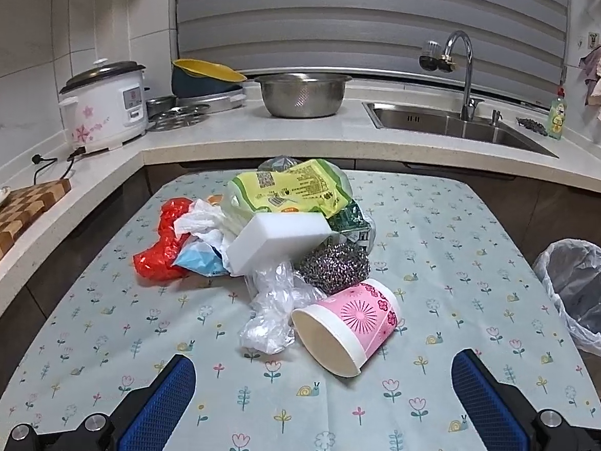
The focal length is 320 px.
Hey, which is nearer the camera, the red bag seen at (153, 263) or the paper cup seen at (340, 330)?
the paper cup

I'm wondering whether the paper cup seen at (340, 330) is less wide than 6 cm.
no

